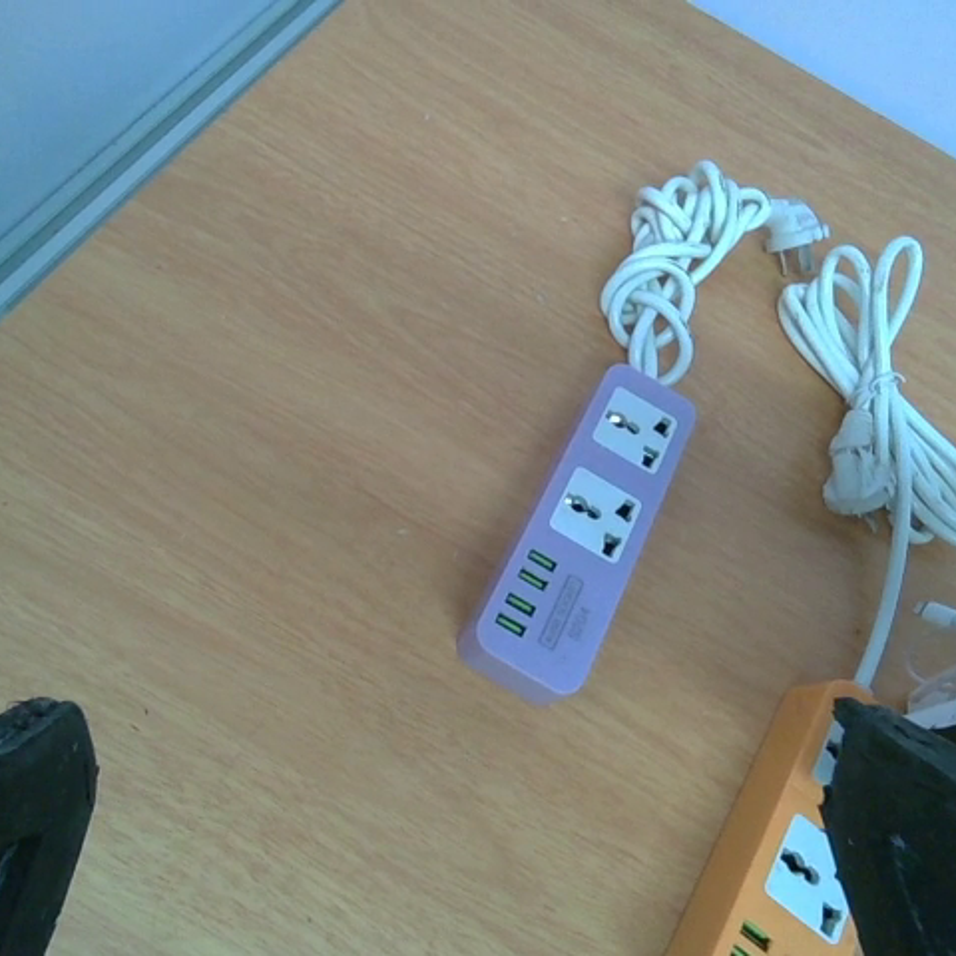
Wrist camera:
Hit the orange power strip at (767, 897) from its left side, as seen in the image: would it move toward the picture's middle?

No.

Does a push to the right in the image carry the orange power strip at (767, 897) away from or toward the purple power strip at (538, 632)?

Away from.

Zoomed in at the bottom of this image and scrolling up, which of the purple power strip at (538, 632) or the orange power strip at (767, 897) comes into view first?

The orange power strip.

